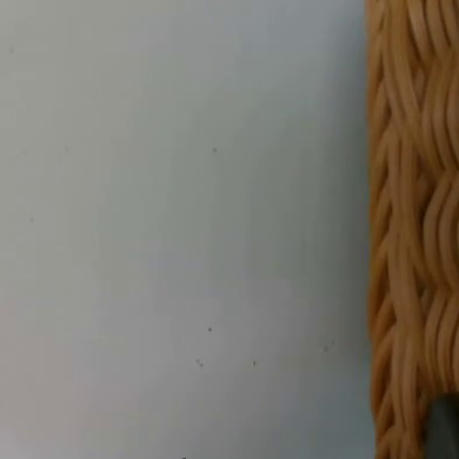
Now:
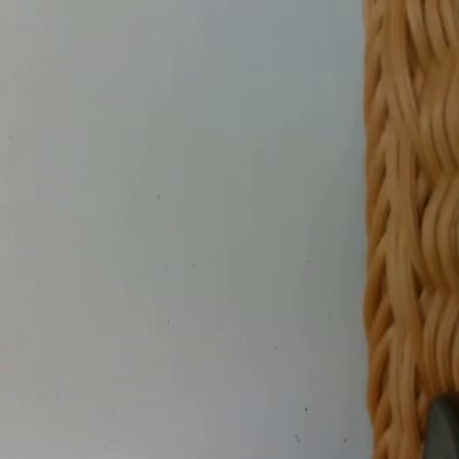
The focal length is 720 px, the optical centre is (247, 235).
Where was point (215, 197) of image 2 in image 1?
[82, 61]
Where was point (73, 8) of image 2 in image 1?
out of view
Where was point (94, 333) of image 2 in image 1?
out of view
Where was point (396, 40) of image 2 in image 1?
moved
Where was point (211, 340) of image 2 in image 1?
[78, 251]
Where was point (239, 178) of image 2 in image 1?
[114, 38]
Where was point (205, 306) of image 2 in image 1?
[69, 207]
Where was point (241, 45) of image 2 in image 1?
out of view
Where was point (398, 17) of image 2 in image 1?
moved
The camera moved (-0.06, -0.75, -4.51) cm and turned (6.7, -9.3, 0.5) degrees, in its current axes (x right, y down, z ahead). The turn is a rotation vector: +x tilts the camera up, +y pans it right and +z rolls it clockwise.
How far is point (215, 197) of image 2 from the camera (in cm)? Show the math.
Match in image 1: (82, 61)
Lens distortion: small
Without the rotation = (82, 61) rotated by (-6.7, 9.3, -0.5) degrees = (203, 152)
Disparity in y = 152 - 197 = -45 px
Pixels from centre = 152 - 235 = -83 px
Depth = (focal length * move down - pixels from centre * move ahead) / disparity = (720 * (-0.75) - (-83) * (-4.51)) / (-45) = (-540 - 374.33) / (-45) = -914.33 / (-45) = 20.3 cm
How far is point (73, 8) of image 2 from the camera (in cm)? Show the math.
Match in image 1: out of view, so can't triangulate
Depth ≈ 19.4 cm
